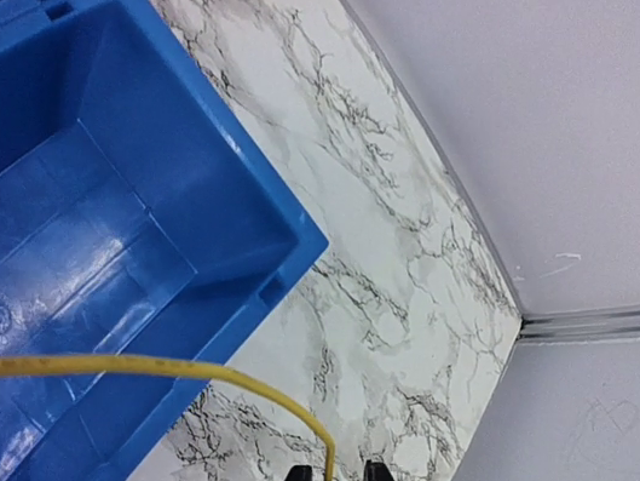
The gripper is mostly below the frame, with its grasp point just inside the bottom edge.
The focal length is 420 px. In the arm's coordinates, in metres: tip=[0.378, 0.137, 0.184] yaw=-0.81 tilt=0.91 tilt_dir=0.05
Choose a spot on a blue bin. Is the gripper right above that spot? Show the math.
Blue bin: at (128, 223)
Where the gripper would land: (150, 399)
Error right in the picture ≈ -0.019 m
Error up in the picture ≈ 0.102 m
Picture right, in the arm's axes = (cos(yaw), sin(yaw)) = (cos(-0.81), sin(-0.81)) = (0.689, -0.724)
Picture up, in the arm's axes = (-sin(yaw), cos(yaw)) = (0.724, 0.689)
Move = error right * picture right + error up * picture up = -0.019 * (0.689, -0.724) + 0.102 * (0.724, 0.689) = (0.061, 0.084) m
Goal = tip + move = (0.378, 0.137) + (0.061, 0.084) = (0.439, 0.221) m
Distance to move = sqrt(0.061^2 + 0.084^2) = 0.104 m
Lined up (within 0.02 m)? 0.104 >= 0.02, so no
